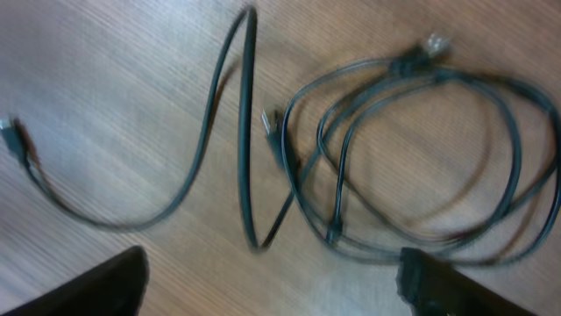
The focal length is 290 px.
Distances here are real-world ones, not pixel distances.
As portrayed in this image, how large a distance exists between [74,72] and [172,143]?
0.091 m

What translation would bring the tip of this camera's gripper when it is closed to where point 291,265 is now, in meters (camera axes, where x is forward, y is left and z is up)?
(0.117, -0.010, -0.046)

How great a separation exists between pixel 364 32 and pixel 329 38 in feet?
0.069

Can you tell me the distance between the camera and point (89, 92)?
212 millimetres

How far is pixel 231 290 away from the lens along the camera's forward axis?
22.6 cm

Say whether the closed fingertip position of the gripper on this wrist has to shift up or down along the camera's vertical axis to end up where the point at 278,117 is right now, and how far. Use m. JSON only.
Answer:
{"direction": "up", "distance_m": 0.062}

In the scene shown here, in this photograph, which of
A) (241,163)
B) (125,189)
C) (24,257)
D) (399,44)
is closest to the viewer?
(399,44)

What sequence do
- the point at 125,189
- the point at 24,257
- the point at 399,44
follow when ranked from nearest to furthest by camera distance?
the point at 399,44 → the point at 125,189 → the point at 24,257

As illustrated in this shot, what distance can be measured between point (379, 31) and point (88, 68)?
8.07 inches

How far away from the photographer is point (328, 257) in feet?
0.676

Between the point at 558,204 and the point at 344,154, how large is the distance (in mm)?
132

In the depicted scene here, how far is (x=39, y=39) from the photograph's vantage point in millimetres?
210

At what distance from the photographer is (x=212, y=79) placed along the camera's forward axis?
19.4 centimetres

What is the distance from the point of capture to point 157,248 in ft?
0.755

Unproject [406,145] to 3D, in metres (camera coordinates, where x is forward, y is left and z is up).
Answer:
(0.181, -0.082, 0.007)

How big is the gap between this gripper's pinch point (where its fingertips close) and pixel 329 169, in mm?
107

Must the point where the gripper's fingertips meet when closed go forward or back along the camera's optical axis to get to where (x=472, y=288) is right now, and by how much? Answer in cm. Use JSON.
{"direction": "back", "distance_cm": 2.8}

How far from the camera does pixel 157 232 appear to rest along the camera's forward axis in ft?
0.744

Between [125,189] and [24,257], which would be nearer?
[125,189]

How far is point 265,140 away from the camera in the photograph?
196mm

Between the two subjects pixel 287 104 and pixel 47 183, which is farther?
pixel 47 183

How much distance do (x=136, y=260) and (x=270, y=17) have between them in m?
0.156

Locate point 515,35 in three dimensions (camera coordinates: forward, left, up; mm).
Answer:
(159, -134, 68)

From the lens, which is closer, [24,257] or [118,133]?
[118,133]

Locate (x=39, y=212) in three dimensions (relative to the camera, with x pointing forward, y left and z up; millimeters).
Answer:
(243, 206, -48)

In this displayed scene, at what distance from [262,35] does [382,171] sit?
0.118 m

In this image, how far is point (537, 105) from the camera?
164 millimetres
